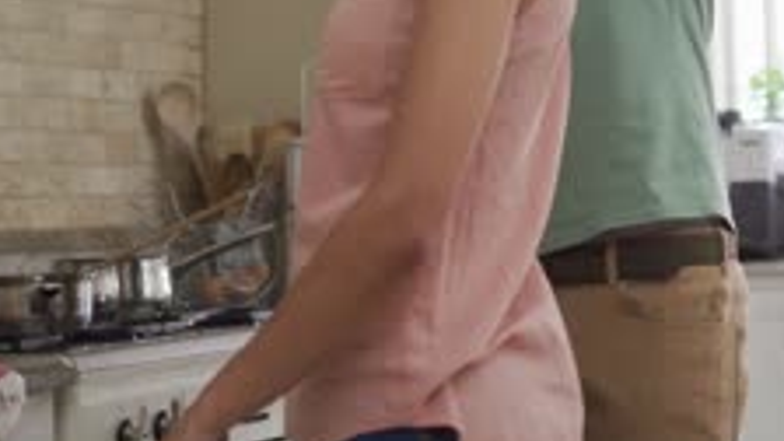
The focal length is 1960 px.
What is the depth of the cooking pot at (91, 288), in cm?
343.9
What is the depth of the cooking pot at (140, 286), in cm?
351.2
